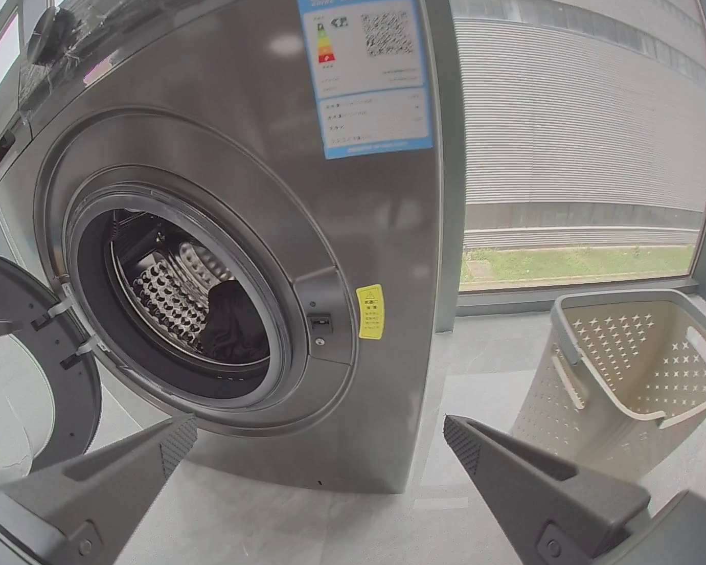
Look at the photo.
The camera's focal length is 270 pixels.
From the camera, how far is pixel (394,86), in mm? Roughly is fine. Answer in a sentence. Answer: Pixel (394,86) is at a depth of 131 millimeters.
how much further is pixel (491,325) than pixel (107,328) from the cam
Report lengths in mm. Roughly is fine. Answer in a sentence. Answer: Measured from the camera, pixel (491,325) sits behind pixel (107,328) by 578 millimeters.
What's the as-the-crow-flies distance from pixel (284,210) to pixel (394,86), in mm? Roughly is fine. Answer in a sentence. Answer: Going straight from pixel (284,210) to pixel (394,86) covers 106 millimeters.
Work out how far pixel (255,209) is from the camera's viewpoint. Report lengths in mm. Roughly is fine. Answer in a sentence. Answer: The scene depth at pixel (255,209) is 179 millimeters.
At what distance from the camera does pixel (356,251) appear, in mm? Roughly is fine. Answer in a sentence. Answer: From where the picture was taken, pixel (356,251) is about 188 millimeters away.
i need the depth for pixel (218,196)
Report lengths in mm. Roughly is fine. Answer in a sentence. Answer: Along the camera's viewing axis, pixel (218,196) is 175 millimeters out.
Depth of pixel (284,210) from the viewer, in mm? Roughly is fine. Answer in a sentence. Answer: From the lens, pixel (284,210) is about 177 millimeters away.
